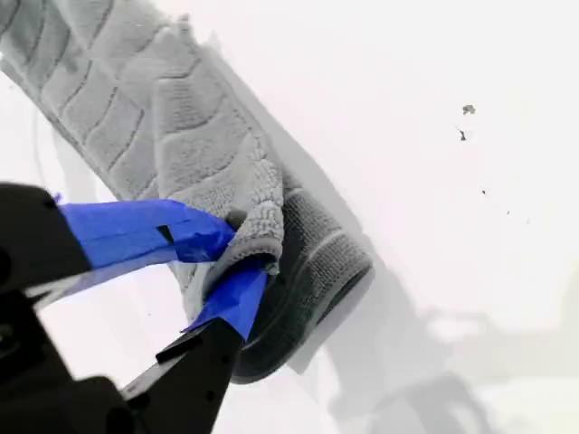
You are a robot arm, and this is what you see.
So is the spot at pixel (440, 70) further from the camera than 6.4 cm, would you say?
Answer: Yes.
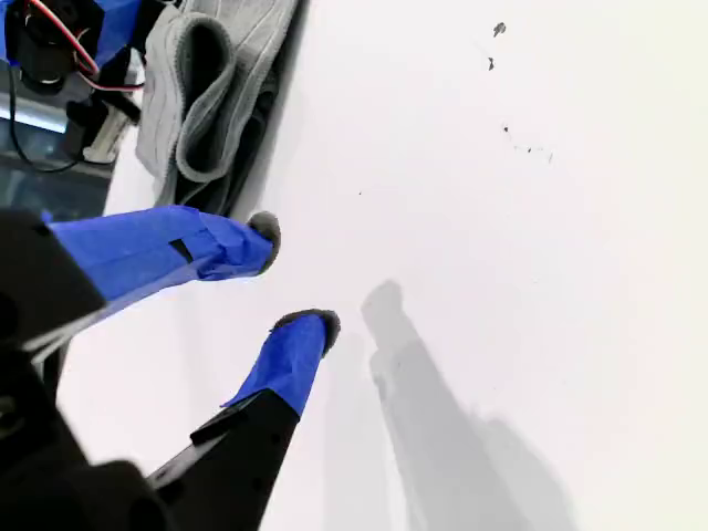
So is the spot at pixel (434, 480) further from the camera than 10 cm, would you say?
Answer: Yes.
